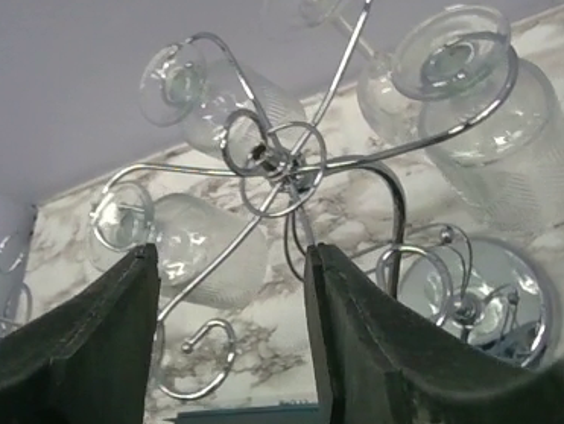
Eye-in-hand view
Q1. Judging from the image, how far is the spot at pixel column 205, row 324 from the spot at pixel column 219, row 420, in millimeters?
A1. 131 millimeters

Q2. how far is it the spot at pixel column 402, row 70 to the spot at pixel column 254, row 125
Use millimeters.
A2. 86 millimeters

Q3. Please tell me the depth of the spot at pixel column 399, row 28 as seen from the camera. Use millimeters.
A3. 677 millimeters

Q4. Of the spot at pixel column 126, row 52 and the spot at pixel column 438, row 371, which one is farther from the camera?
A4. the spot at pixel column 126, row 52

Q5. Where along the depth axis is the spot at pixel column 402, row 70, counting from the camera, in millimeters?
A5. 295 millimeters

Q6. So how far away from us is the spot at pixel column 254, row 125 in this picture, in millimeters?
A6. 330 millimeters

